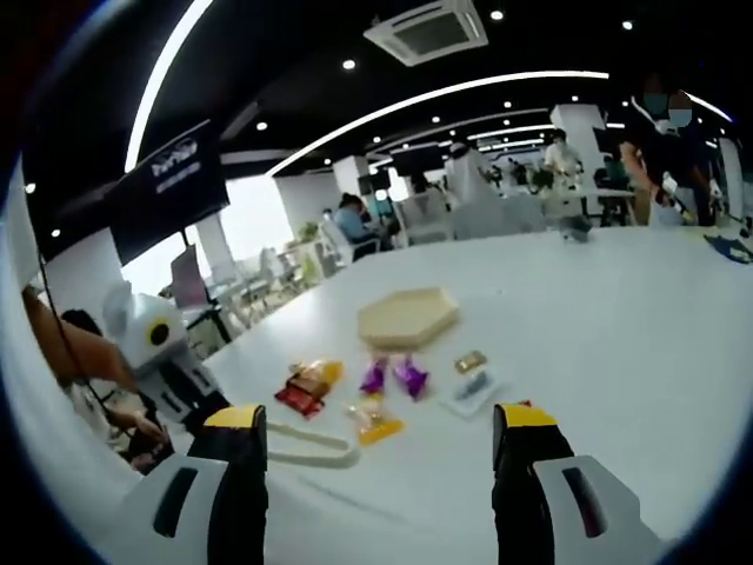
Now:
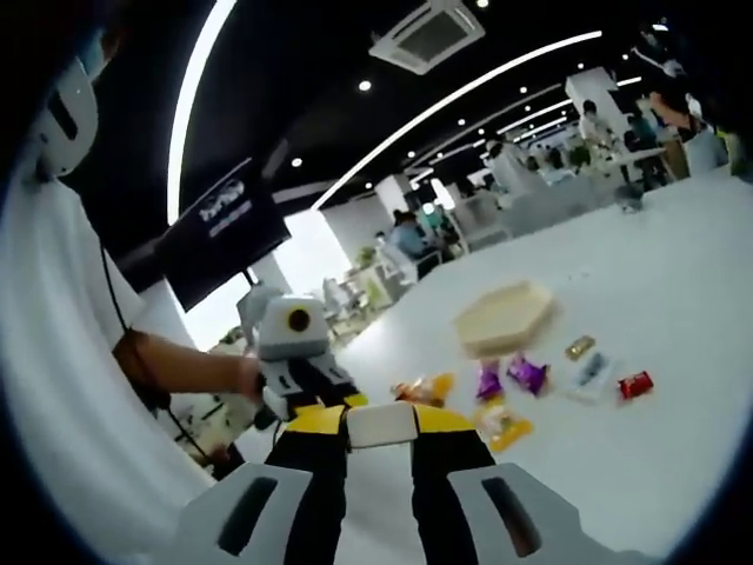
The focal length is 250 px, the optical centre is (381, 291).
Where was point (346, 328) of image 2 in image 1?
[277, 300]
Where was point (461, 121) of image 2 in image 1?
[436, 119]
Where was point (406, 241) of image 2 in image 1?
[348, 224]
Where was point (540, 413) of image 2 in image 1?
[414, 416]
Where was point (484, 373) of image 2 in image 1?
[371, 368]
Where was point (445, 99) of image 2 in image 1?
[426, 94]
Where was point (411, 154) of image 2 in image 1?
[376, 140]
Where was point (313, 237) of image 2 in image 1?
[261, 203]
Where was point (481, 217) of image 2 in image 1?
[427, 214]
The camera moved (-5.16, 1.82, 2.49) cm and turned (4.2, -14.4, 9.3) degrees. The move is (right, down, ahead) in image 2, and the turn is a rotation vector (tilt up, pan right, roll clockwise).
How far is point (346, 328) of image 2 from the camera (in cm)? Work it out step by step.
Match in image 1: (277, 300)
Lens distortion: small
With the camera's turn undone = (277, 300) rotated by (-4.2, 14.4, -9.3) degrees = (348, 328)
Shift in x = 348 − 346 = 2 px, too small to triangulate
Depth by eye ≈ 425.2 cm
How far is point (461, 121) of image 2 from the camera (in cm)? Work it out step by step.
Match in image 1: (436, 119)
Lens distortion: too large to triangulate
Depth by eye ≈ 448.5 cm
